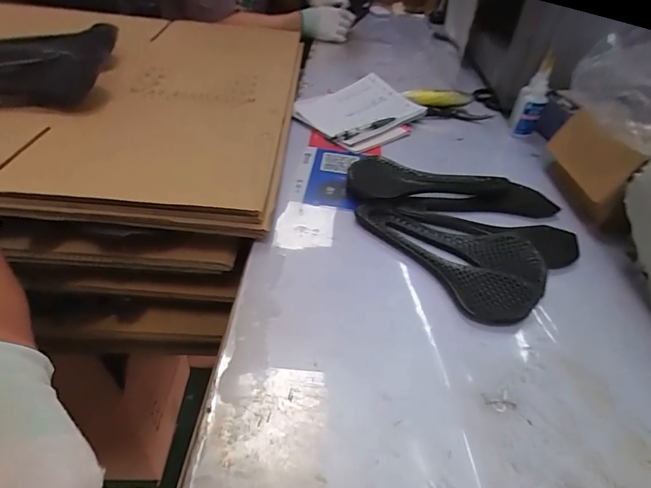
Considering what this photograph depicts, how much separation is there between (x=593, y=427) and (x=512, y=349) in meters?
0.084

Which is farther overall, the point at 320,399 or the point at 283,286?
the point at 283,286

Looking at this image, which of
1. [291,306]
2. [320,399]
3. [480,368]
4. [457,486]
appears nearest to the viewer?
[457,486]

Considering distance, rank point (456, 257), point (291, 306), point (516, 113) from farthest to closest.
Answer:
point (516, 113), point (456, 257), point (291, 306)

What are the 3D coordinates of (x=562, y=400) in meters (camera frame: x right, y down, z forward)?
(0.203, 0.134, 0.346)

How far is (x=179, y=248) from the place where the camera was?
0.467 metres

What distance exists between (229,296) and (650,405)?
0.453 m

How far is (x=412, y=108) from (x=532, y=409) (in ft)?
1.847

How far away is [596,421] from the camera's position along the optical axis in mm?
333

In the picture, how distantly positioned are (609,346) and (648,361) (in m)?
0.035

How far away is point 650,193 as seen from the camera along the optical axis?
16.64 inches

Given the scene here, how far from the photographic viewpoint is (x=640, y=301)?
447 millimetres

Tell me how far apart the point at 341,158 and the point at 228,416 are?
16.50 inches

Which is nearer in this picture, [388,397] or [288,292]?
[388,397]

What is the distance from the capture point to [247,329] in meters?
0.372

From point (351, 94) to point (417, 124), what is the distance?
13.7 cm

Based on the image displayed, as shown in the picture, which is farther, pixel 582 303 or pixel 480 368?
pixel 582 303

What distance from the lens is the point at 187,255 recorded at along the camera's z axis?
474 mm

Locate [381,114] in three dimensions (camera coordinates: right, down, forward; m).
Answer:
(0.096, -0.220, 0.686)

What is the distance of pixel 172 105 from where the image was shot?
64.1 centimetres

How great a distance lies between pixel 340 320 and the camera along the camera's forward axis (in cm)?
39.3

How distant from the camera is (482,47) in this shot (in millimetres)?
823

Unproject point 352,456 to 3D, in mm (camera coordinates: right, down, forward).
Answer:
(20, 155, 295)
